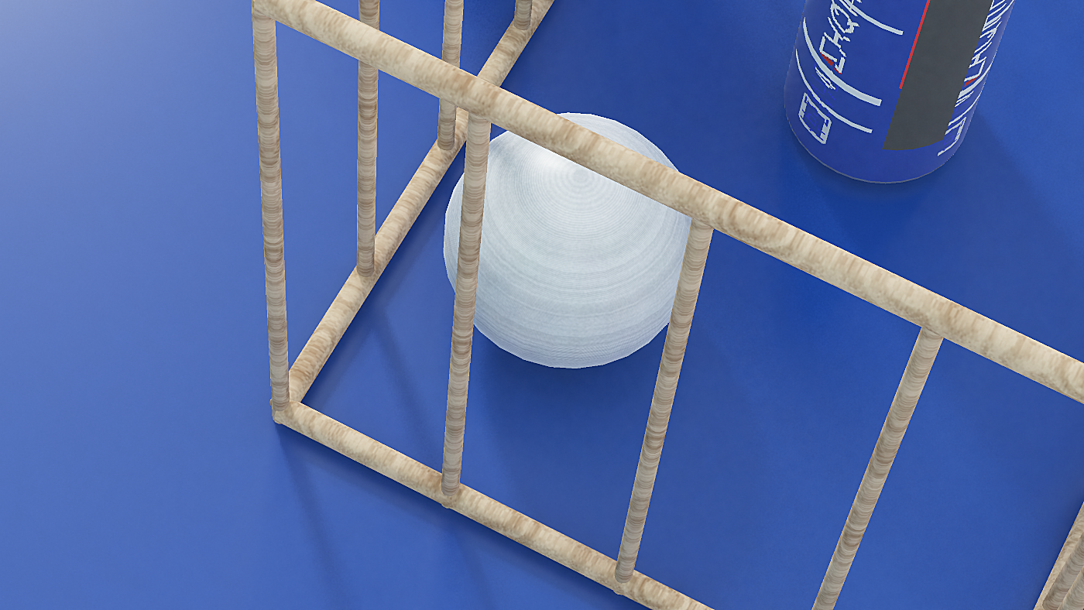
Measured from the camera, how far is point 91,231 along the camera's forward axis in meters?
0.767

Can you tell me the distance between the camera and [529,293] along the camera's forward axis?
0.708 metres

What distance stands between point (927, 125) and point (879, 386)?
2.82 inches

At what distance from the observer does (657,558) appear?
0.732 metres

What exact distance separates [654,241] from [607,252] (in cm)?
1.4

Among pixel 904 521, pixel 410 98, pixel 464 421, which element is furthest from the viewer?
pixel 410 98

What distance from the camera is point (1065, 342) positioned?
2.524 feet

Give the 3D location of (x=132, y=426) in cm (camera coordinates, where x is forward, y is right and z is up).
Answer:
(74.0, -10.8, -3.2)

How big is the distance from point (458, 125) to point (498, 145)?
0.059 m

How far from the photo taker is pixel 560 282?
705 mm

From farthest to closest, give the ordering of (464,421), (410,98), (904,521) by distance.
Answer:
(410,98) → (904,521) → (464,421)

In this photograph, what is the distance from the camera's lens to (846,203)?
2.578ft

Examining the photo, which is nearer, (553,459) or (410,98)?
(553,459)

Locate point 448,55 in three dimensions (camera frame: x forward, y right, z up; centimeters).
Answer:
(73.5, -2.4, 6.5)

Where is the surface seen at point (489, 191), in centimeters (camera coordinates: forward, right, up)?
(71.3, -1.3, 2.9)

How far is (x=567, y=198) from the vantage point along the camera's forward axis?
70.4 centimetres

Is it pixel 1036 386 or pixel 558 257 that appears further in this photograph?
pixel 1036 386

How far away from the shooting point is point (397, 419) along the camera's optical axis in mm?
746

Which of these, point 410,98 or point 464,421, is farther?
point 410,98

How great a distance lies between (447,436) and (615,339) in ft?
0.172

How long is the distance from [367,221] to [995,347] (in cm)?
23.3

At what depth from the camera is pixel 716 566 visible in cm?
73.2

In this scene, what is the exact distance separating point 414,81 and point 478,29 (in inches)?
9.63
